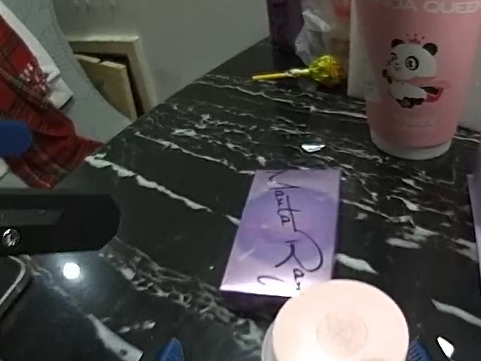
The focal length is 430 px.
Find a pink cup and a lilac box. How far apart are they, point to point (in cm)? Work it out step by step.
Pink cup: at (416, 7), depth ≈ 19.3 cm
Lilac box: at (282, 251), depth ≈ 20.3 cm
Offset across the image ≈ 14.2 cm
Depth offset = 20.3 − 19.3 = 1.0 cm
Total distance = √(offset across the image² + depth offset²) = √(14.2² + 1.0²) = 14.2 cm
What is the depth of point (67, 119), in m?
0.75
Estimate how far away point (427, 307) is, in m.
0.19
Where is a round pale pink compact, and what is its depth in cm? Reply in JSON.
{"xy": [336, 339], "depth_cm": 14.8}
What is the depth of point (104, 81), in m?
0.89
